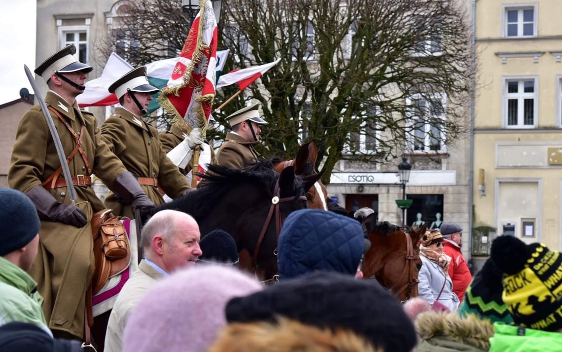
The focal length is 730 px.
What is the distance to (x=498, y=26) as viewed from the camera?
27859 mm

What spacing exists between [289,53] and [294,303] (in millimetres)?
18925

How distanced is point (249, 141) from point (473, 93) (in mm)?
19390

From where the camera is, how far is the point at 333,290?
1.30m

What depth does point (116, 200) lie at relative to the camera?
20.1 feet

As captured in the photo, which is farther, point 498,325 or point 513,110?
point 513,110

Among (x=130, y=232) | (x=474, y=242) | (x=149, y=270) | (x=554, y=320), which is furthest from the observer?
(x=474, y=242)

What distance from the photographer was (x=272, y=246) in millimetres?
4762

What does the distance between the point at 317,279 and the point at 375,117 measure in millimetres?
18358

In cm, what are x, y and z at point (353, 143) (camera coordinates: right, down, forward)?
(195, -87, 1958)

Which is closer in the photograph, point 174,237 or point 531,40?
point 174,237

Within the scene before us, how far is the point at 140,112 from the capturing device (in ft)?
21.5

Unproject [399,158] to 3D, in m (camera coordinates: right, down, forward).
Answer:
(4.50, -0.65, 27.64)

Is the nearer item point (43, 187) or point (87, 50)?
point (43, 187)

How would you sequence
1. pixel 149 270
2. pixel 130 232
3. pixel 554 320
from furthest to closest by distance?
pixel 130 232
pixel 149 270
pixel 554 320

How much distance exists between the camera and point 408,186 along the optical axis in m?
28.4

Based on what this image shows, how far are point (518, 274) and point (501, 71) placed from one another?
26.7 meters

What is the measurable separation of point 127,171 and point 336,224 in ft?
11.6

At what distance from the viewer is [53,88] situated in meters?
5.50

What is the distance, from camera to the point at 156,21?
808 inches

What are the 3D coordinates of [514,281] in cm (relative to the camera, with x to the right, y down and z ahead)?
(82, 37, 254)

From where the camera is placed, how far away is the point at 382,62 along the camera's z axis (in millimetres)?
20109

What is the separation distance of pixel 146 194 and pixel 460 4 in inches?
947
